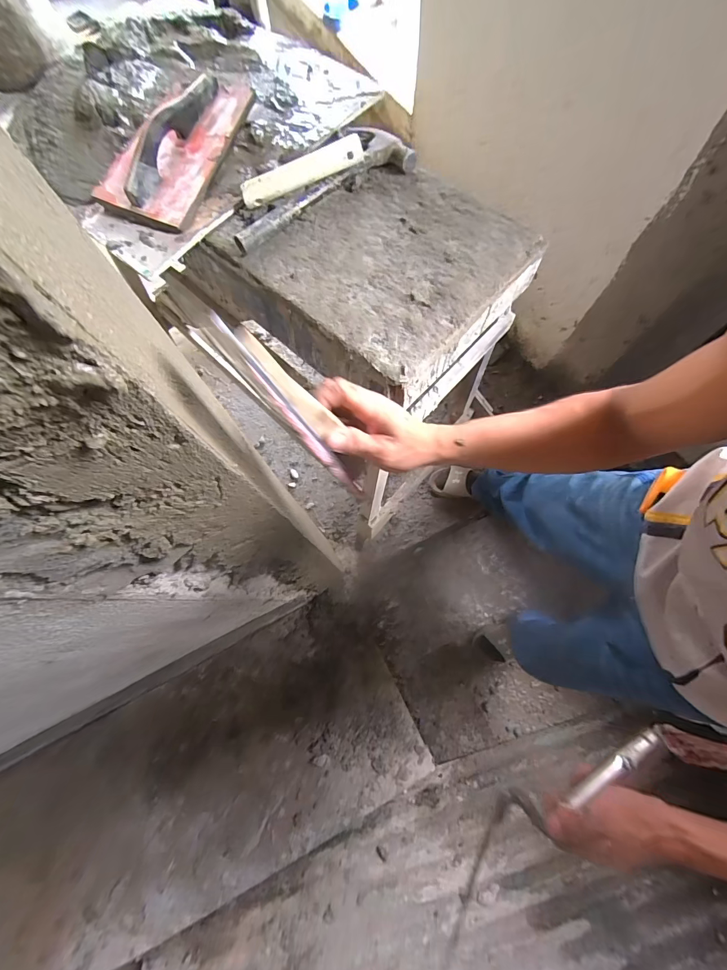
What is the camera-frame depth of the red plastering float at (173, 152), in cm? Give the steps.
Edge pixels: (216, 77), (132, 222)
Physical size across the line of sight ≈ 26.2 cm
Size in pixels = √((216 - 132)² + (222 - 77)²) = 168 px
Focal length ≈ 370 px
Depth = focal length · physical size / size in pixels = 370 · 26.2 / 168 = 57.7 cm
